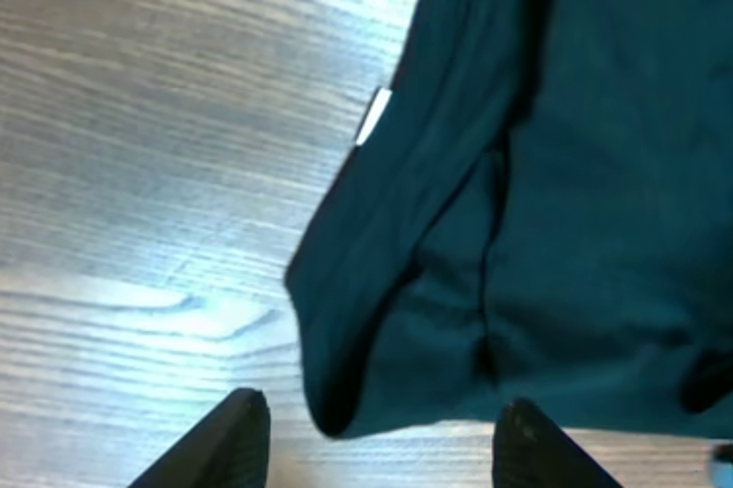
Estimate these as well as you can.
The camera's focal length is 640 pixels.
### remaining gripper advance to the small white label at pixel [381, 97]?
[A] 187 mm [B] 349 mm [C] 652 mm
[A] 187 mm

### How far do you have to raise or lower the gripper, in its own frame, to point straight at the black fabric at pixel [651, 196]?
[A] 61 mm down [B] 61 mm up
[A] 61 mm down

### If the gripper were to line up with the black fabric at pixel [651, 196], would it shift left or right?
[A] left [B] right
[B] right

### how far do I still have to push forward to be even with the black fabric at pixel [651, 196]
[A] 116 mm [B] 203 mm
[B] 203 mm

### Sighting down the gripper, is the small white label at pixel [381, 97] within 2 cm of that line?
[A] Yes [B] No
[A] Yes

